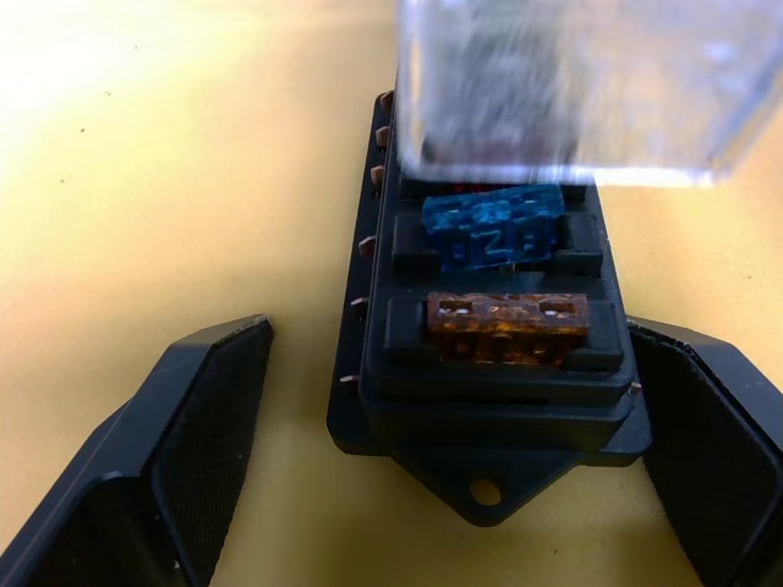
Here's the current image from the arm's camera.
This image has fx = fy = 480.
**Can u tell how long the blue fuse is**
Maybe 2.1 cm.

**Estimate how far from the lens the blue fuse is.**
Roughly 7.5 cm from the viewpoint.

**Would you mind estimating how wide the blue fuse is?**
Somewhere near 1.2 cm.

